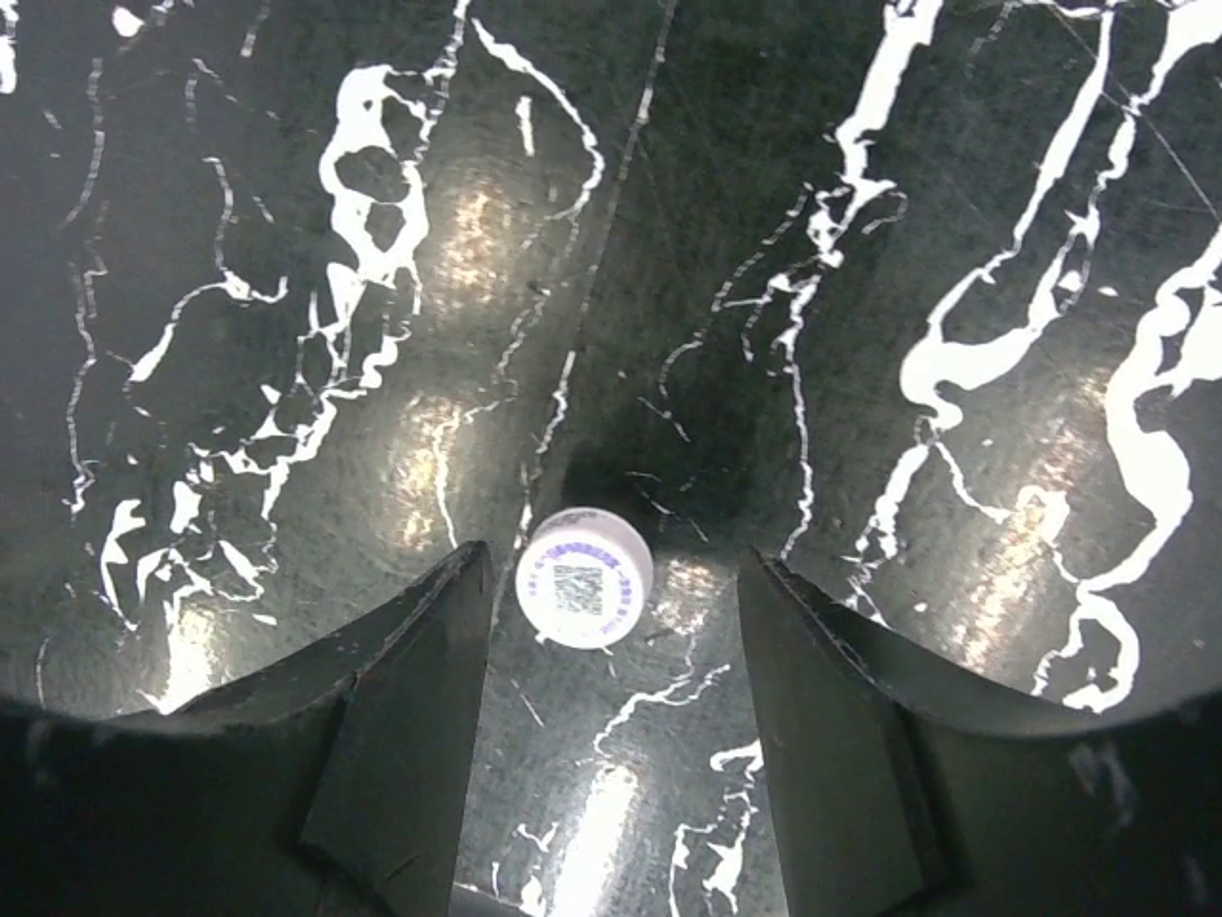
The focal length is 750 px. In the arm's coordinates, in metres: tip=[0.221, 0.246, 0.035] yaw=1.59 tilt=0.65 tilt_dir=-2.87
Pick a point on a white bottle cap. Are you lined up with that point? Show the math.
White bottle cap: pixel (583, 583)
Going straight down, the gripper lands at: (622, 540)
Offset right in the image ≈ -0.008 m
Offset up in the image ≈ -0.011 m
Image right, in the arm's axes = (cos(yaw), sin(yaw)) = (cos(1.59), sin(1.59)) = (-0.019, 1.000)
Image up, in the arm's axes = (-sin(yaw), cos(yaw)) = (-1.000, -0.019)
Move = offset right × image right + offset up × image up = -0.008 × (-0.019, 1.000) + (-0.011) × (-1.000, -0.019) = (0.011, -0.008) m
Target = tip + move = (0.221, 0.246) + (0.011, -0.008) = (0.232, 0.238) m
Distance to move = √(0.011² + (-0.008)²) = 0.014 m
Lined up (within 0.02 m)? 0.014 < 0.02, so yes
